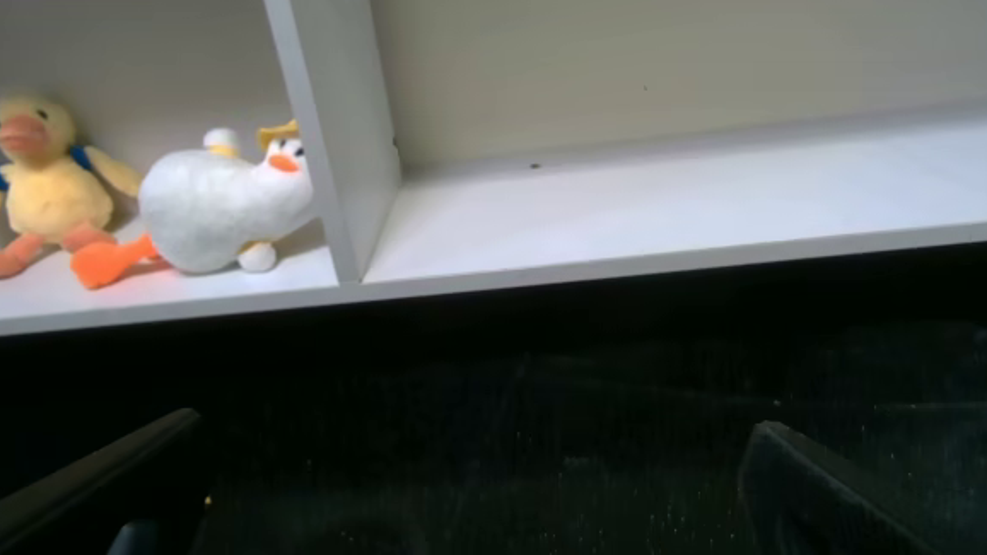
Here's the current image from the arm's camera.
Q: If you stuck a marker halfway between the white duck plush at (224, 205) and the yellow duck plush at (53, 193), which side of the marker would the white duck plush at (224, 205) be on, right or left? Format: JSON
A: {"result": "right"}
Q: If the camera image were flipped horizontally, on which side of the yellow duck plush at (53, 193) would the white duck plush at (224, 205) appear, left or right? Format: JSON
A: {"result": "left"}
